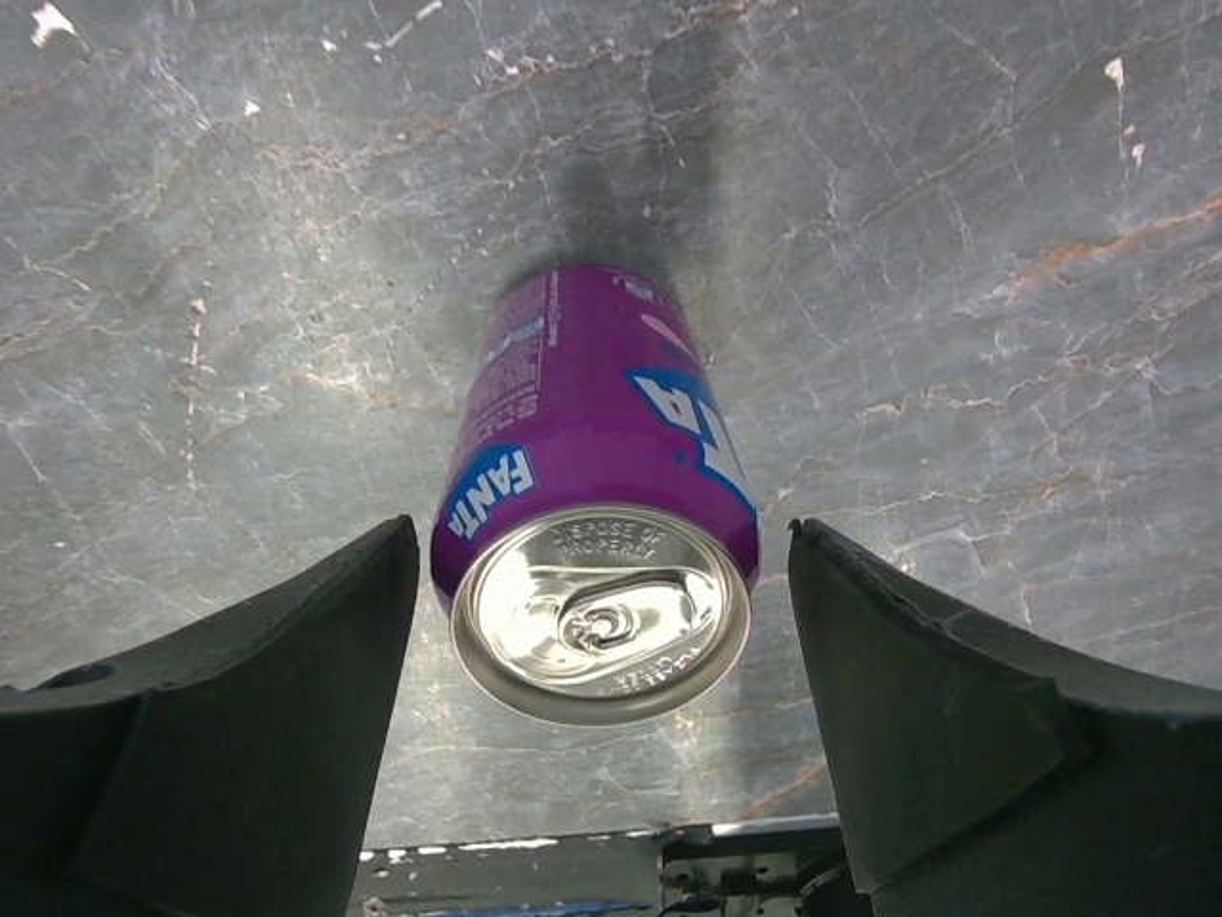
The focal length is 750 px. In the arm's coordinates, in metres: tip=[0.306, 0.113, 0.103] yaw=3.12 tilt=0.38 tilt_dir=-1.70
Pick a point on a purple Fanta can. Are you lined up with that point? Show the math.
Purple Fanta can: at (596, 535)
Going straight down, the gripper lands at: (601, 545)
Offset right in the image ≈ -0.002 m
Offset up in the image ≈ 0.016 m
Image right, in the arm's axes = (cos(yaw), sin(yaw)) = (cos(3.12), sin(3.12)) = (-1.000, 0.022)
Image up, in the arm's axes = (-sin(yaw), cos(yaw)) = (-0.022, -1.000)
Move = offset right × image right + offset up × image up = -0.002 × (-1.000, 0.022) + 0.016 × (-0.022, -1.000) = (0.002, -0.016) m
New position = tip + move = (0.306, 0.113) + (0.002, -0.016) = (0.308, 0.097) m
Distance to move = √(0.002² + (-0.016)²) = 0.016 m
Lined up (within 0.02 m)? 0.016 < 0.02, so yes
